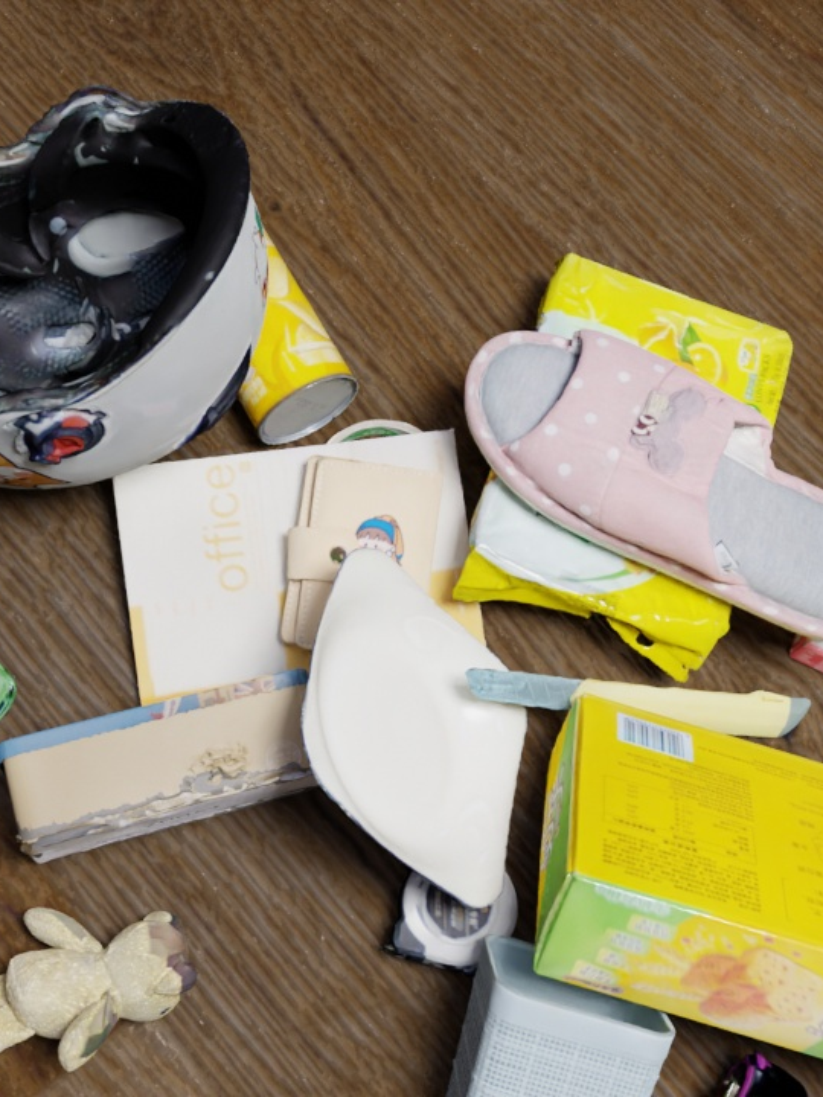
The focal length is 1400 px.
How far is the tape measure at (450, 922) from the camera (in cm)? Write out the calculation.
Edge pixels: (394, 923), (516, 923)
Real size ≈ 6.7 cm
Apparent size = 516 - 394 = 122 px
Distance from the camera = focal length × real size / apparent size = 1400 × 6.7 / 122 = 76.9 cm
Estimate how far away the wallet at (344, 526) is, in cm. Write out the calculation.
Edge pixels: (309, 459), (309, 649)
Real size ≈ 11.0 cm
Apparent size = 649 - 459 = 190 px
Distance from the camera = focal length × real size / apparent size = 1400 × 11.0 / 190 = 81.1 cm
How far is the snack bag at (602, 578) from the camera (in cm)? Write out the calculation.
Edge pixels: (685, 295), (583, 617)
Real size ≈ 20.5 cm
Apparent size = √((685 - 583)² + (617 - 295)²) = 338 px
Distance from the camera = focal length × real size / apparent size = 1400 × 20.5 / 338 = 84.9 cm
